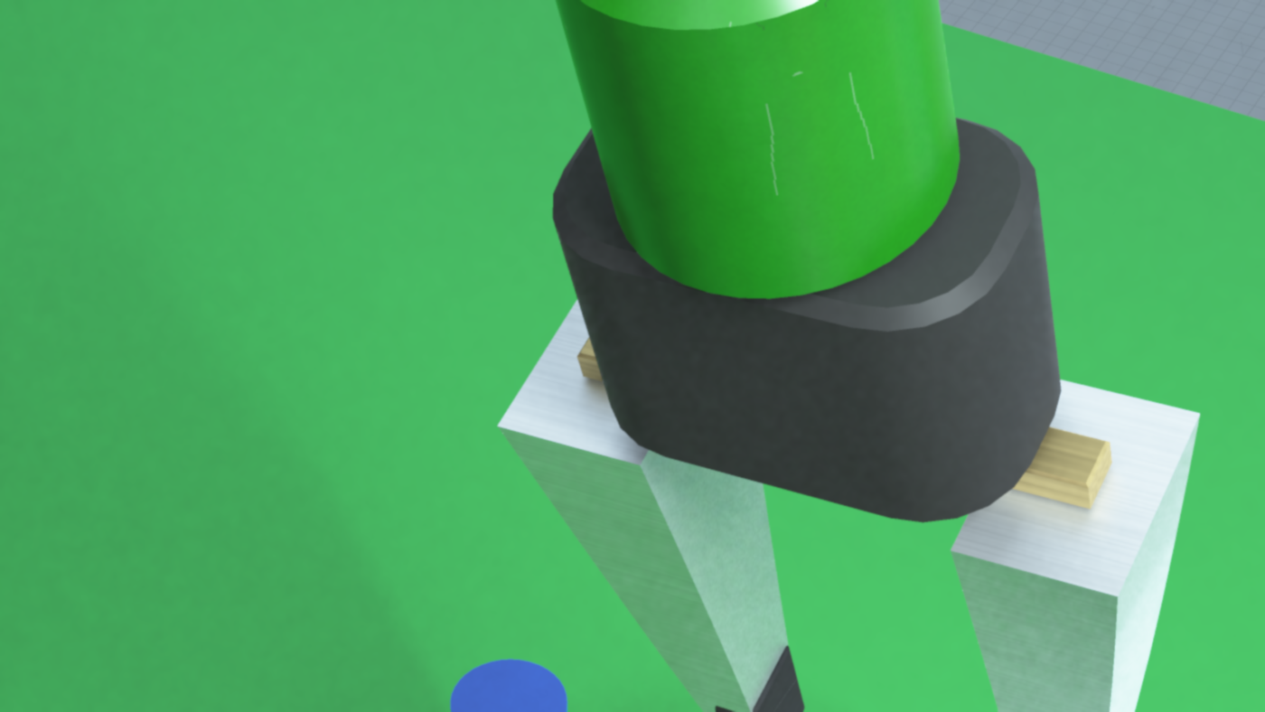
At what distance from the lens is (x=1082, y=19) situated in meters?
2.68

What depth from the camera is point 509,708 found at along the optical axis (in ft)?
2.28

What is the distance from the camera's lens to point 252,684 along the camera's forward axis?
0.87 m

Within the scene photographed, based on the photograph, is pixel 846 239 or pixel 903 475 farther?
pixel 903 475

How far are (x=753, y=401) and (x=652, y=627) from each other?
0.321ft

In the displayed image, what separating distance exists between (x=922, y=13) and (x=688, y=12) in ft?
0.11

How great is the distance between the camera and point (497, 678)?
2.305 feet

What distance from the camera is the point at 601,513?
448mm

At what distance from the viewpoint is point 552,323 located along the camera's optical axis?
3.316 ft

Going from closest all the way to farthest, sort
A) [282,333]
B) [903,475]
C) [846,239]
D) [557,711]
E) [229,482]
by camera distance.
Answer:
1. [846,239]
2. [903,475]
3. [557,711]
4. [229,482]
5. [282,333]

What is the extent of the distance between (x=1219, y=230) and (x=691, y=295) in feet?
2.34

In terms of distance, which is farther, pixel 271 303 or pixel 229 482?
pixel 271 303

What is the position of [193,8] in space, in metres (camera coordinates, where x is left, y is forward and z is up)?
(0.190, 1.173, 0.150)

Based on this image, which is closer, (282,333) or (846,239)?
(846,239)

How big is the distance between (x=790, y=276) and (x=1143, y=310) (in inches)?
26.70

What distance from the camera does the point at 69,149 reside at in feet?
3.59

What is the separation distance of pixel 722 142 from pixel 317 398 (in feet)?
2.12

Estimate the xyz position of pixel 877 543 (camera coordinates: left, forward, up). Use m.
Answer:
(-0.083, 0.922, -0.064)

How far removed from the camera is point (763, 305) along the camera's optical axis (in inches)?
14.69

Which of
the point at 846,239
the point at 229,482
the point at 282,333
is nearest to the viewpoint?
the point at 846,239

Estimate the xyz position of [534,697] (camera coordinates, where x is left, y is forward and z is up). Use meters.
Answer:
(0.025, 0.698, -0.088)

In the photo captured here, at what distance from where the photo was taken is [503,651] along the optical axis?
88.2 centimetres

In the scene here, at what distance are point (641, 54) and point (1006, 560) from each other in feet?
0.35
